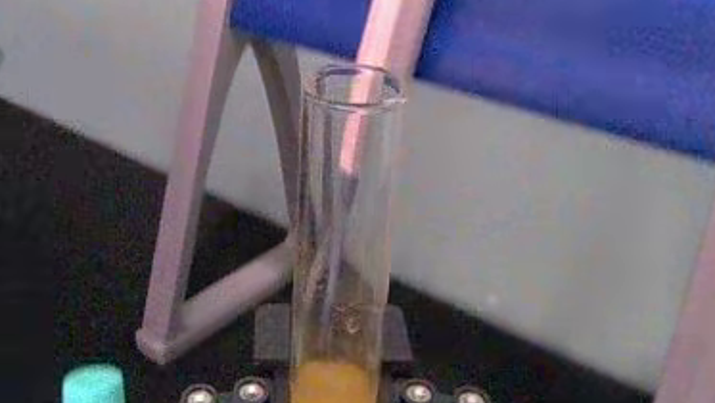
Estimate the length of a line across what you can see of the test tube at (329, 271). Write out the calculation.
Actual size ~ 1.5 cm
Endpoints: (296, 269), (388, 276)
Size in the image = sqrt((388 - 296)**2 + (276 - 269)**2) = 92 px
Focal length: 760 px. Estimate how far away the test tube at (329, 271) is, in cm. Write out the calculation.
Distance from the camera = focal length * actual size / size in the image = 760 * 1.5 / 92 = 12.4 cm
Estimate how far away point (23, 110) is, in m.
0.820
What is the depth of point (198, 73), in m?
0.430
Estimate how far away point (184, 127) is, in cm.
43.7
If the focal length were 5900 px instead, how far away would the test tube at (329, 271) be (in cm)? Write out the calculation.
Distance from the camera = focal length * actual size / size in the image = 5900 * 1.5 / 92 = 96.2 cm
